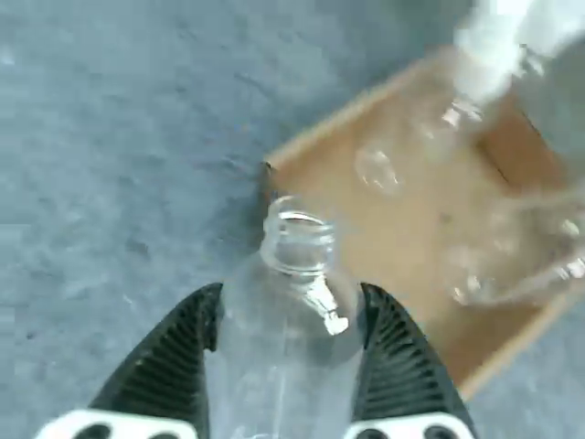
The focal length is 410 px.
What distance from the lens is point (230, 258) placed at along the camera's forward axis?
23.8 centimetres

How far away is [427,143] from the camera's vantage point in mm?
282

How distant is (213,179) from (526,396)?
9.18 inches

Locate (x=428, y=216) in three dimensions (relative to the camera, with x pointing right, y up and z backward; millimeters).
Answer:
(84, 2, -271)

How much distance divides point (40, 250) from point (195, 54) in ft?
0.483

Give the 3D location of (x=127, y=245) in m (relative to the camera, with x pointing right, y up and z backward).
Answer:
(-0.096, -0.014, -0.228)

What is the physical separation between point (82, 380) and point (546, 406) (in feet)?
0.883

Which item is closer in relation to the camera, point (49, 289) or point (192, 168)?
point (49, 289)

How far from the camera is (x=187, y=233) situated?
0.776ft

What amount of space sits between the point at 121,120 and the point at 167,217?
0.213 feet

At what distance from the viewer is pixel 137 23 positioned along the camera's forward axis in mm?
261

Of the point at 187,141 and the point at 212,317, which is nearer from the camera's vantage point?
the point at 212,317

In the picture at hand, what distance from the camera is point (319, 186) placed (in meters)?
0.259

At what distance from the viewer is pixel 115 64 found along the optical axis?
0.252 m

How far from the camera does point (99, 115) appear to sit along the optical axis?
242 millimetres

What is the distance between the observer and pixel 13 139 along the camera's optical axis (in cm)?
23.0

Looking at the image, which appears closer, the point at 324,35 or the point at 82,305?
the point at 82,305

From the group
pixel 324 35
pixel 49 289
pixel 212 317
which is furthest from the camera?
pixel 324 35

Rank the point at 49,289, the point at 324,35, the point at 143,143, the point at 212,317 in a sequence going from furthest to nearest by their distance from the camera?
the point at 324,35, the point at 143,143, the point at 49,289, the point at 212,317

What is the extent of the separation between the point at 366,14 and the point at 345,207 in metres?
0.147

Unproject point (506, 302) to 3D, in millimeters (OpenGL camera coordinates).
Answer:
(133, -53, -269)

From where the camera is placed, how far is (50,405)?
0.203m

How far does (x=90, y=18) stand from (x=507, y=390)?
34.4cm
